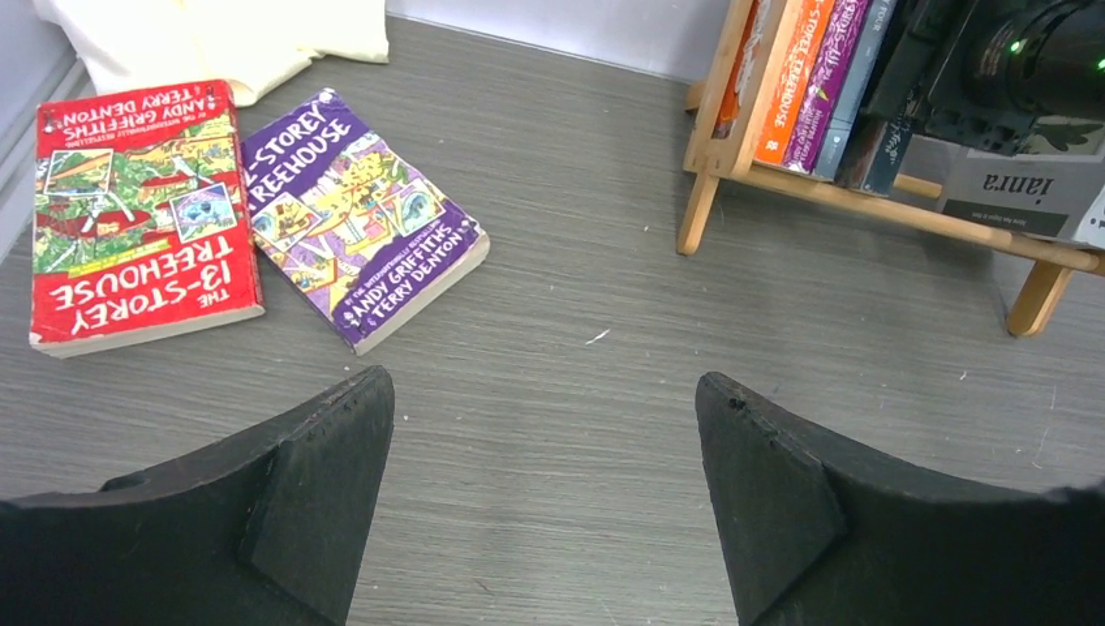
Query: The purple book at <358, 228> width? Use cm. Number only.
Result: 13.0
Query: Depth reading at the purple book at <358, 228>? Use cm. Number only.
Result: 42.6
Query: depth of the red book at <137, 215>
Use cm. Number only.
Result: 38.9
